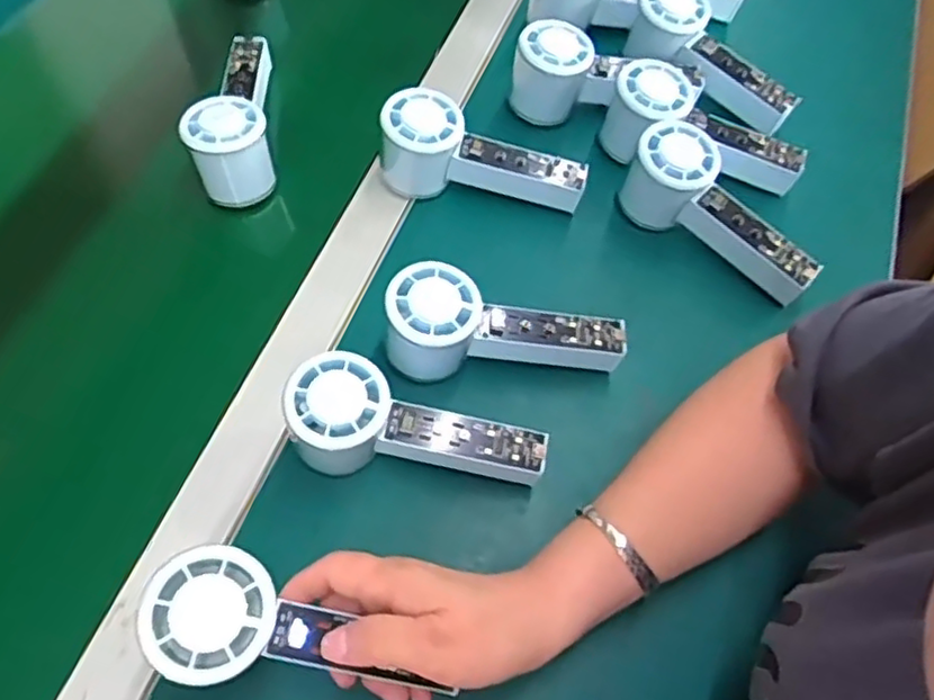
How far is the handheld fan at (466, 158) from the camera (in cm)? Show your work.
Edge pixels: (378, 116), (574, 212)
True size: about 16.3 cm
Size in pixels = sqrt((574 - 378)^2 + (212 - 116)^2) = 218 px
Focal length: about 710 px
Distance from the camera = focal length * true size / size in pixels = 710 * 16.3 / 218 = 53.1 cm
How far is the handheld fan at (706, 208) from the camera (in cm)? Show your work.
Edge pixels: (633, 162), (822, 267)
True size: about 15.7 cm
Size in pixels = sqrt((822 - 633)^2 + (267 - 162)^2) = 216 px
Distance from the camera = focal length * true size / size in pixels = 710 * 15.7 / 216 = 51.6 cm
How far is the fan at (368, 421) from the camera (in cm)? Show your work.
Edge pixels: (286, 421), (548, 436)
True size: about 15.3 cm
Size in pixels = sqrt((548 - 286)^2 + (436 - 421)^2) = 262 px
Distance from the camera = focal length * true size / size in pixels = 710 * 15.3 / 262 = 41.5 cm
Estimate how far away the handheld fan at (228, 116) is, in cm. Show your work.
Edge pixels: (237, 35), (244, 208)
True size: about 13.2 cm
Size in pixels = sqrt((244 - 237)^2 + (208 - 35)^2) = 173 px
Distance from the camera = focal length * true size / size in pixels = 710 * 13.2 / 173 = 54.2 cm
